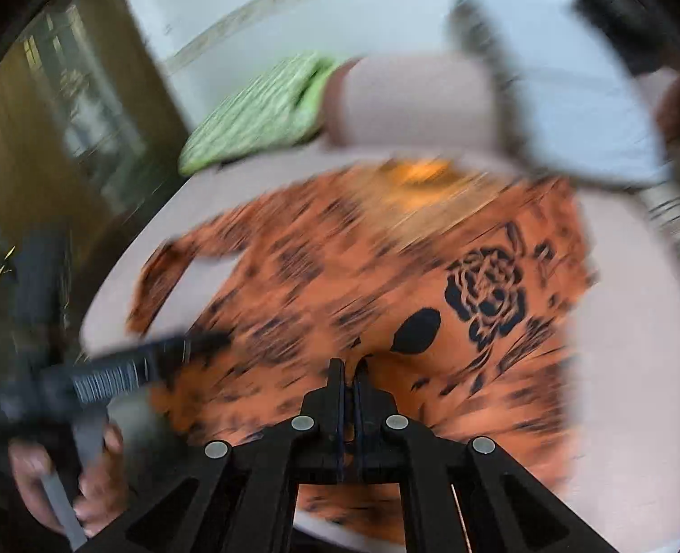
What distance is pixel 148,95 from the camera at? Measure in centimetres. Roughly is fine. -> 85 centimetres
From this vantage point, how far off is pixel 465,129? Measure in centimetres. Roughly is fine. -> 52 centimetres
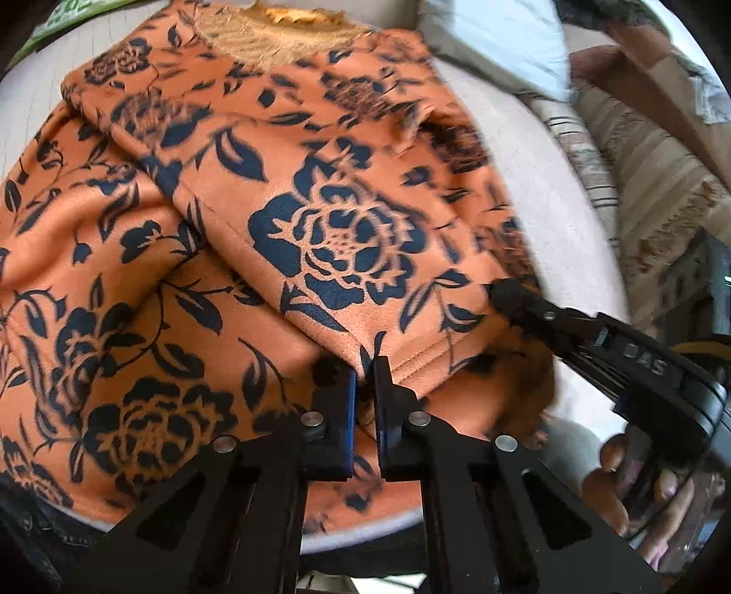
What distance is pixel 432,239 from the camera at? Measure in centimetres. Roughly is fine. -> 15 centimetres
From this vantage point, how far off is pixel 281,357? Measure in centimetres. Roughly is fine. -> 13 centimetres
